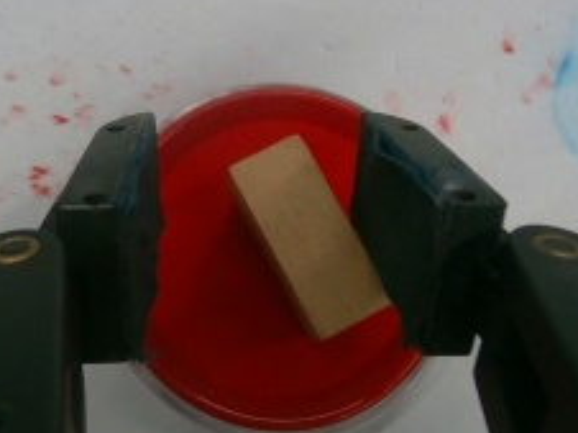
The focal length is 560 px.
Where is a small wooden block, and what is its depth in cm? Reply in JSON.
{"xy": [305, 236], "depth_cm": 10.4}
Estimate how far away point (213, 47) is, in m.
0.150
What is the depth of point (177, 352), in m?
0.118
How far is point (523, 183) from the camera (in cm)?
14.1
